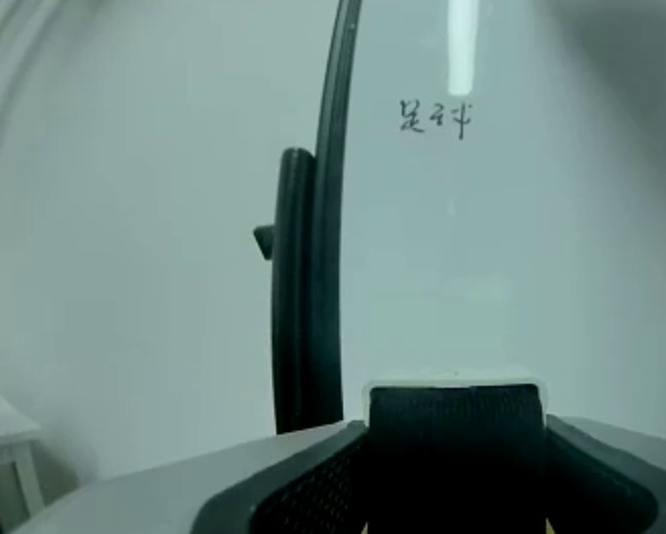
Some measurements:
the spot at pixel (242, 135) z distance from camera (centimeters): 23.7
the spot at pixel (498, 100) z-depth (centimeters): 17.0
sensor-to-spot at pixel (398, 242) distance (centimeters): 18.1
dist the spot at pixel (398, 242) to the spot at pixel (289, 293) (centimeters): 7.3
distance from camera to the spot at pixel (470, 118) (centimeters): 17.5
